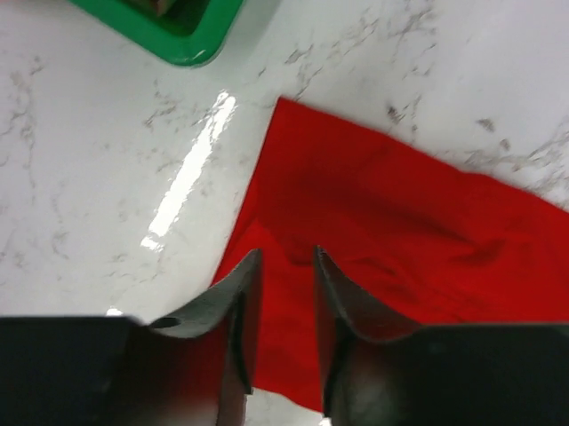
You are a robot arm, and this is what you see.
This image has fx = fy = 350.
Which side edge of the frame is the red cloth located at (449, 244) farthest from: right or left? left
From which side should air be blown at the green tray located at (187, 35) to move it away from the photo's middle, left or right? right
